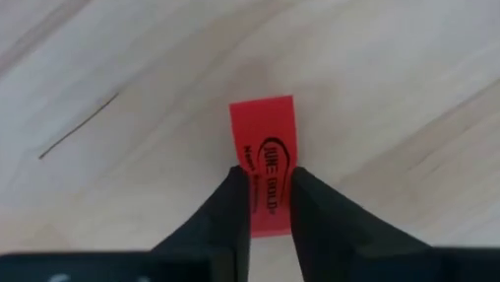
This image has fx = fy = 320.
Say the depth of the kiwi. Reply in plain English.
I can't find the kiwi in this picture.

Point to a red eraser.
[264, 157]

